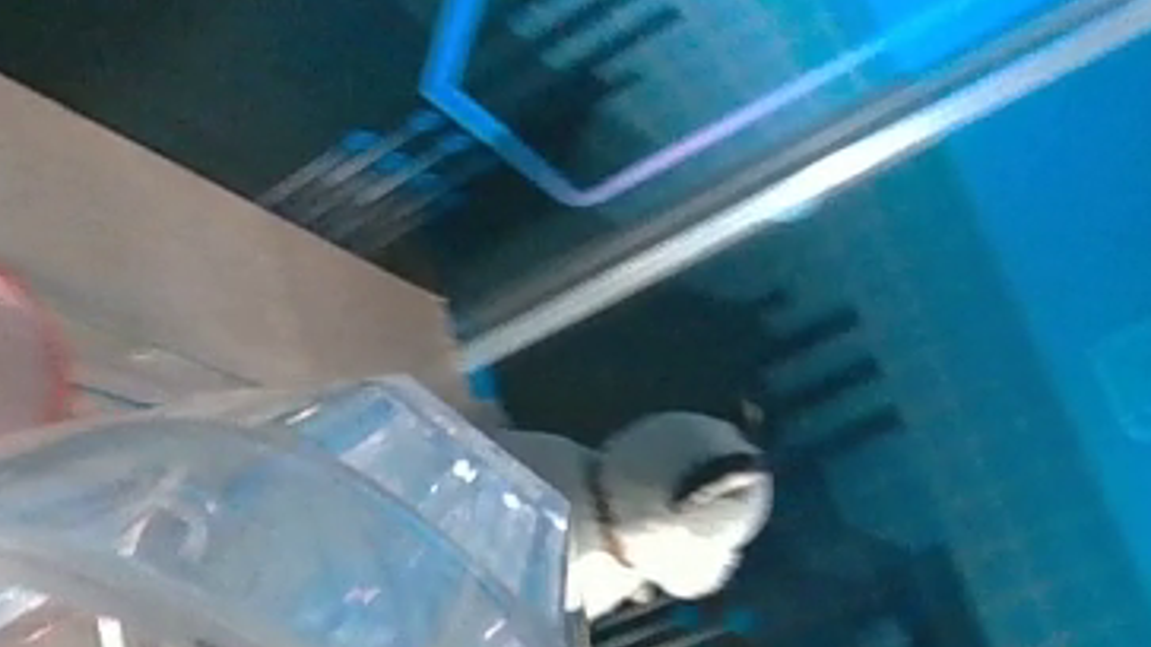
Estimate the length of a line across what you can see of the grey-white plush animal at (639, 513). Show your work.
Actual size ≈ 11.8 cm
Edge pixels: (630, 425), (649, 596)
Apparent size = sqrt((649 - 630)^2 + (596 - 425)^2) = 172 px
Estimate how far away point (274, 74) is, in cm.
70.6
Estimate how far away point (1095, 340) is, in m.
0.861
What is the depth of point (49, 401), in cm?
32.8
